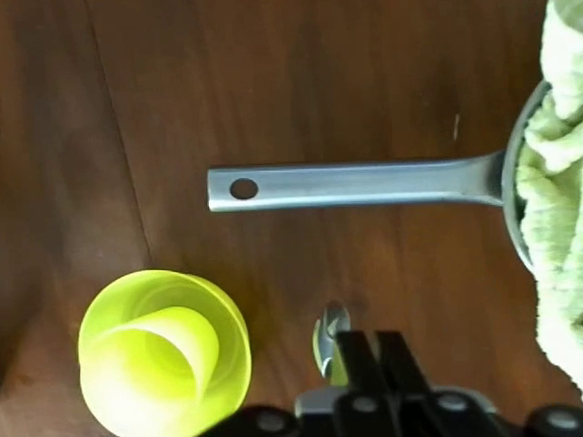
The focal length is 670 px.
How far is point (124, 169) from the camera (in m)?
0.463
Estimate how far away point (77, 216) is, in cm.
47.9
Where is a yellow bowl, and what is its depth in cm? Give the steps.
Pixel: (163, 376)
Edges: (80, 363), (249, 348)
Span in pixels = √((249 - 80)² + (363 - 348)²) = 170 px
Physical span ≈ 11.5 cm
Depth = focal length · physical span / span in pixels = 670 · 11.5 / 170 = 45.3 cm
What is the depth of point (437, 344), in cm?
44.8
